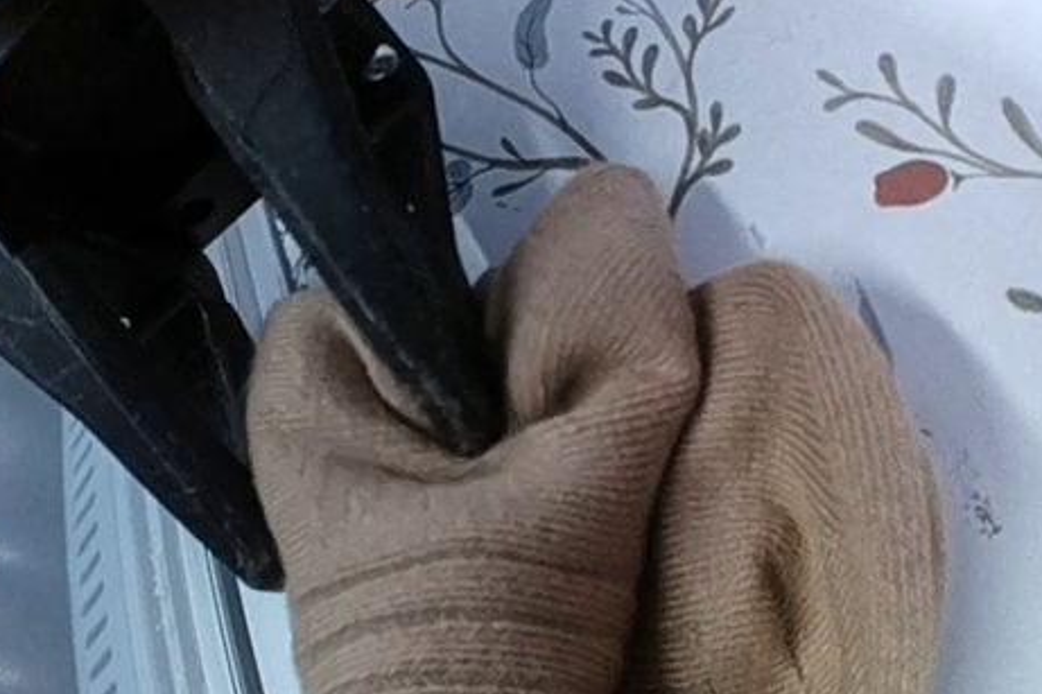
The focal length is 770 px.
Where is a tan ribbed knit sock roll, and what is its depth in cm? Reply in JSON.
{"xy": [462, 591], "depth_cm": 7.0}
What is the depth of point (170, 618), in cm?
17.2
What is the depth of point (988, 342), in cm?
7.5
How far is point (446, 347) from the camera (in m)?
0.085
